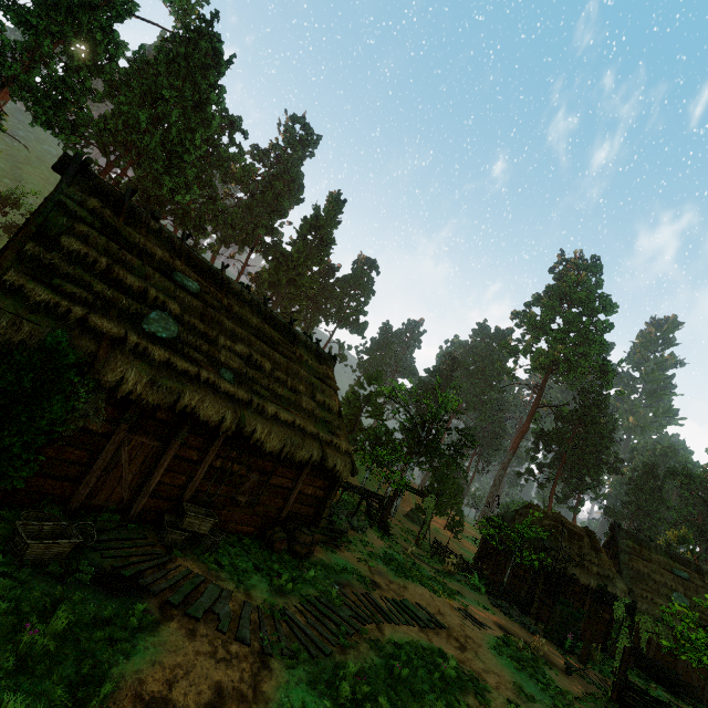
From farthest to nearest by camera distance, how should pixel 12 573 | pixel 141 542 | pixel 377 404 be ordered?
pixel 377 404
pixel 141 542
pixel 12 573

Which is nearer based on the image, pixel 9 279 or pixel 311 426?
pixel 9 279

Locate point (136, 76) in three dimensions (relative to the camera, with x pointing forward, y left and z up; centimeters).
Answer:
(2828, 1737, 2214)

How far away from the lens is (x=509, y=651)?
1306cm

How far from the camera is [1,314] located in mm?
6512

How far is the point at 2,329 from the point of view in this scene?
6539mm

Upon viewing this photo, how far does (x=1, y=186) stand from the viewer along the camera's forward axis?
50.2 m

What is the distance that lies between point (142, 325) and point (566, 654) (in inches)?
931

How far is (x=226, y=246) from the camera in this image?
48.6m

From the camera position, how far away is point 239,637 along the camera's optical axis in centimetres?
682

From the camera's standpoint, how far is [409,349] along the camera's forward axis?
7512cm

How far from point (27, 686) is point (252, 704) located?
324cm

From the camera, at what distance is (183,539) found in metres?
9.11

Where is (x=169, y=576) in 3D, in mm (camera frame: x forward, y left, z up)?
(7711, 4012, -4855)

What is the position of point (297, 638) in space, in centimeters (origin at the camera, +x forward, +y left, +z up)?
(780, 125, -627)

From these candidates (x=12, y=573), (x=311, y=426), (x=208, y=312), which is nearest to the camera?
(x=12, y=573)

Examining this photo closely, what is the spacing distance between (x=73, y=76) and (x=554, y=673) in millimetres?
45016

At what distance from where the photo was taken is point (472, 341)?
248 feet

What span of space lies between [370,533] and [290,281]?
1562 inches

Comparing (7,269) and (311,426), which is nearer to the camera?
(7,269)

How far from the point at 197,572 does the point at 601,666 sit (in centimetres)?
2109

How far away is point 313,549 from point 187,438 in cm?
650
